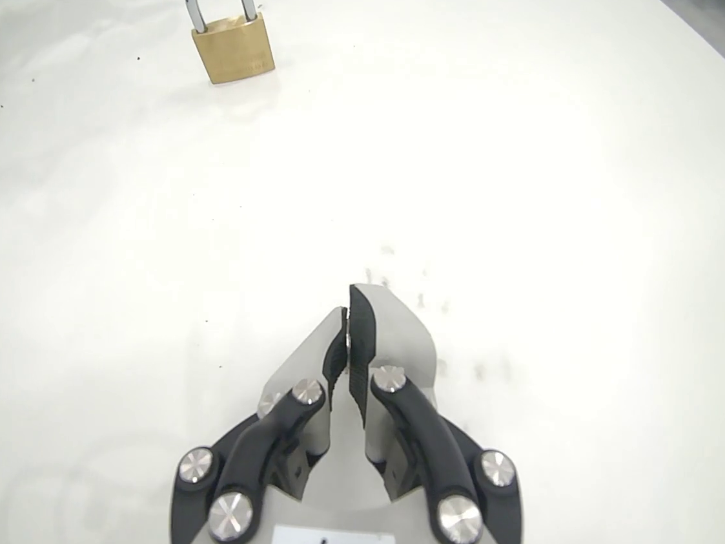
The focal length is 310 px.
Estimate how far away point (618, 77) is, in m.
0.20
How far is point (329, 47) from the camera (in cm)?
21.1
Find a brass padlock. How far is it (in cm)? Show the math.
Position in the image: (233, 42)
Opposite edges: (192, 35), (263, 18)
Span in pixels = sqrt((263 - 192)**2 + (35 - 18)**2) = 73 px
Physical span ~ 4.5 cm
Depth = focal length * physical span / span in pixels = 310 * 4.5 / 73 = 19.1 cm
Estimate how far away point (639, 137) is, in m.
0.18
